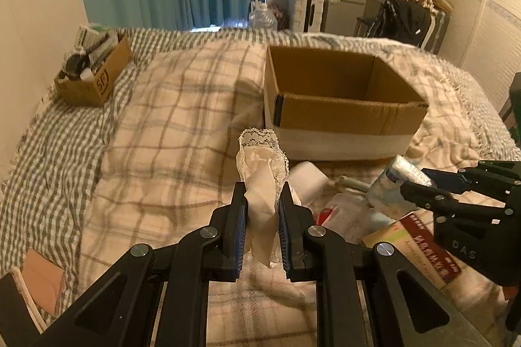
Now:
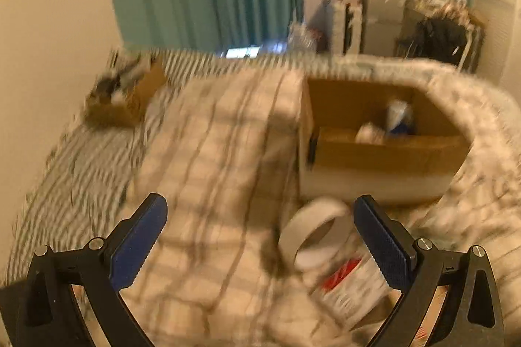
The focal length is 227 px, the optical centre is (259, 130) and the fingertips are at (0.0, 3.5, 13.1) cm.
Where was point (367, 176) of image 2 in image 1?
[329, 135]
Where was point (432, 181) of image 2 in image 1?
[390, 141]
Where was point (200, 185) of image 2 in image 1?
[174, 152]
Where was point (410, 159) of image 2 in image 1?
[368, 117]
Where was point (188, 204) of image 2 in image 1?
[164, 170]
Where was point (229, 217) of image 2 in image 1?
[204, 179]
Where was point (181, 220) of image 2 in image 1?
[159, 186]
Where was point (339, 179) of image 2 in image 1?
[304, 138]
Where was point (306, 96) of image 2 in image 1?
[270, 64]
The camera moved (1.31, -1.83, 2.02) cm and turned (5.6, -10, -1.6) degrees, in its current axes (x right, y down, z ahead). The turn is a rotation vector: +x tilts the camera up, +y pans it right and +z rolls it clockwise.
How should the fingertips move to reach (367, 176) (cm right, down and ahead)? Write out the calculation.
Match in image 1: (329, 135)
Lens distortion: too large to triangulate
Depth ≈ 21.5 cm
Right of the camera ≈ 11.3 cm
Down from the camera ≈ 4.8 cm
Offset = (right, down, depth) − fingertips = (11.3, 4.8, 21.5) − (0.0, 3.5, 13.1) = (11.3, 1.3, 8.4) cm
Between the fingers? no
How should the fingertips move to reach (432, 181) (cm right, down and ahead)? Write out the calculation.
Match in image 1: (390, 141)
Lens distortion: too large to triangulate
Depth ≈ 21.1 cm
Right of the camera ≈ 21.0 cm
Down from the camera ≈ 6.2 cm
Offset = (right, down, depth) − fingertips = (21.0, 6.2, 21.1) − (0.0, 3.5, 13.1) = (21.0, 2.7, 8.0) cm
Between the fingers? no
